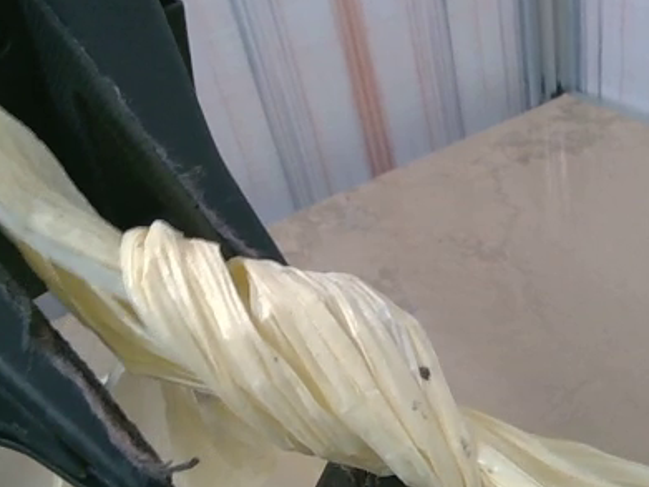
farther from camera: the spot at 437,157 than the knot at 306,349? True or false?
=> True.
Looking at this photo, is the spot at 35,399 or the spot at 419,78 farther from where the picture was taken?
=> spot at 419,78
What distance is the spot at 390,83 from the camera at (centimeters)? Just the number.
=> 77.2
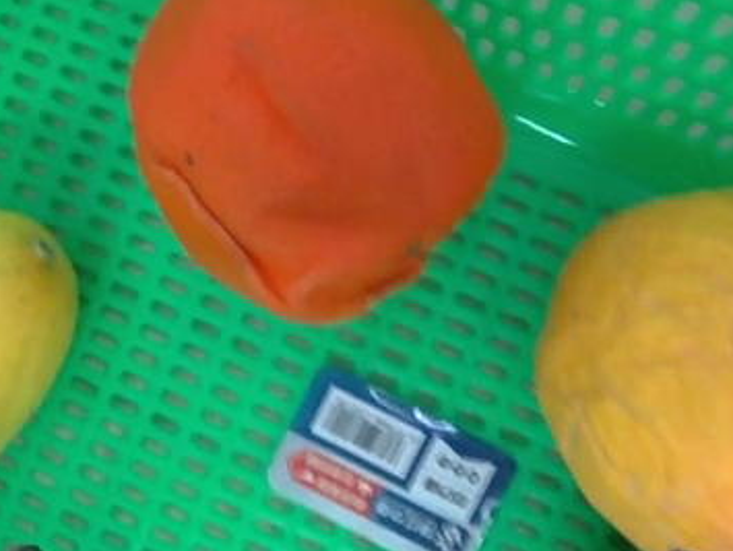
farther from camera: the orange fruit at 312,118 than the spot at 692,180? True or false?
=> False.
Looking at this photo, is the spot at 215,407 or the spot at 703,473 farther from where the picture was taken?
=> spot at 215,407
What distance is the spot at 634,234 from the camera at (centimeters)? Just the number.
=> 14.5
